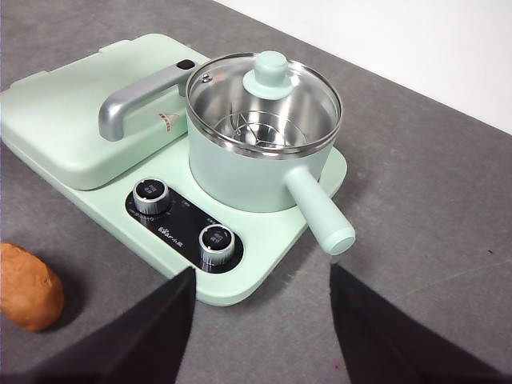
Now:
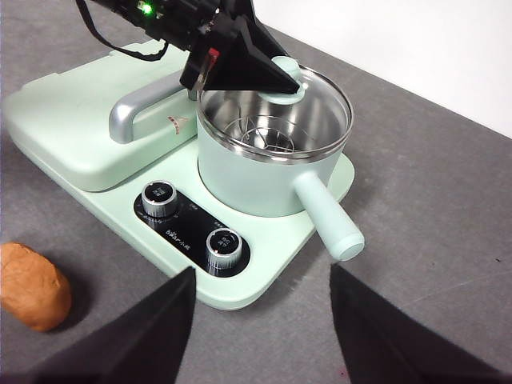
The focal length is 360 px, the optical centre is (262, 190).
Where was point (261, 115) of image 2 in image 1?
[251, 111]
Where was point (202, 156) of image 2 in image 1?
[193, 153]
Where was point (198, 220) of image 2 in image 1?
[190, 217]
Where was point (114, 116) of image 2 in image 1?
[103, 113]
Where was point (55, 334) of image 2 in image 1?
[48, 334]
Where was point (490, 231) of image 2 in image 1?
[482, 223]
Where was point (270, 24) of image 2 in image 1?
[260, 19]
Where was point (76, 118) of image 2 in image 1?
[65, 116]
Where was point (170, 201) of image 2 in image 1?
[161, 198]
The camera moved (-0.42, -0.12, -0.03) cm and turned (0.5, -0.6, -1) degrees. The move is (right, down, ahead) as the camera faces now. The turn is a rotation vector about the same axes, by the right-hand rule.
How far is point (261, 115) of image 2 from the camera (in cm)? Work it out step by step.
Match in image 1: (251, 111)
Lens distortion: small
Corrected for the turn = (251, 111) rotated by (-0.5, 0.6, 1) degrees = (256, 114)
Disparity in x = 256 - 261 = -5 px, too small to triangulate
Estimated depth ≈ 39.7 cm
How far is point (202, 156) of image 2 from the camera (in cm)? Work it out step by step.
Match in image 1: (193, 153)
Lens distortion: small
Corrected for the turn = (193, 153) rotated by (-0.5, 0.6, 1) degrees = (198, 155)
Disparity in x = 198 - 202 = -4 px, too small to triangulate
Estimated depth ≈ 36.7 cm
